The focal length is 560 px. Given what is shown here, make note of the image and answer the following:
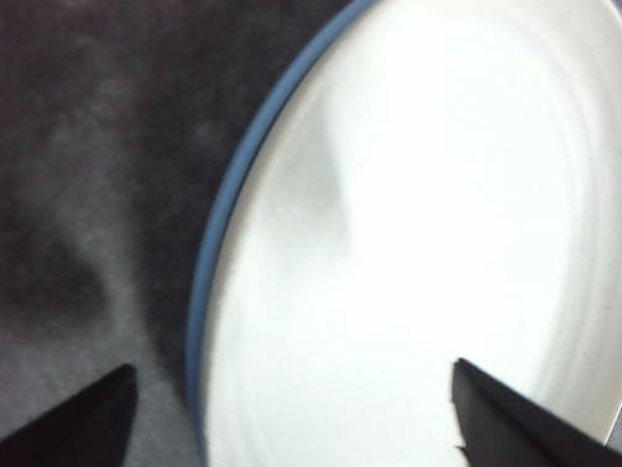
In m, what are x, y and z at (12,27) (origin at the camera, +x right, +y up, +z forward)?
(-0.060, 0.042, 0.114)

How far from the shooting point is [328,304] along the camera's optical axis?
163mm

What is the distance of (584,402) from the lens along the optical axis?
0.763 feet

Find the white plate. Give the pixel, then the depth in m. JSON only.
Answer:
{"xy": [448, 255], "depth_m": 0.187}

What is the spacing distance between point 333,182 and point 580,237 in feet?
0.40

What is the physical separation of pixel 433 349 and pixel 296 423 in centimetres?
5.7

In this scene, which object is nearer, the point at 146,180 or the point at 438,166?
the point at 146,180

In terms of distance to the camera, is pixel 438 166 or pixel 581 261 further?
pixel 581 261

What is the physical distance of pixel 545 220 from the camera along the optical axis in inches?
8.30

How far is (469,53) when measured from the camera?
6.43 inches

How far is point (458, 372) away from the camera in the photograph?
0.387 feet

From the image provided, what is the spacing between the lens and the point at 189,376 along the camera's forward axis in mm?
151

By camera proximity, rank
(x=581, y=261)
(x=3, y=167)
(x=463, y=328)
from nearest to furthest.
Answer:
(x=3, y=167), (x=463, y=328), (x=581, y=261)

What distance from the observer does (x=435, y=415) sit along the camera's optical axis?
0.20 meters

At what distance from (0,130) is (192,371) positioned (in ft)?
0.24

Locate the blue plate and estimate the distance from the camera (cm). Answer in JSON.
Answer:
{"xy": [215, 255], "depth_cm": 13.5}

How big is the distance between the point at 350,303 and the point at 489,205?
62mm

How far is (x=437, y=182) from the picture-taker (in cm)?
17.6

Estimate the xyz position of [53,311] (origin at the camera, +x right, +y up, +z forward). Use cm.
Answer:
(-6.0, -1.8, 13.0)
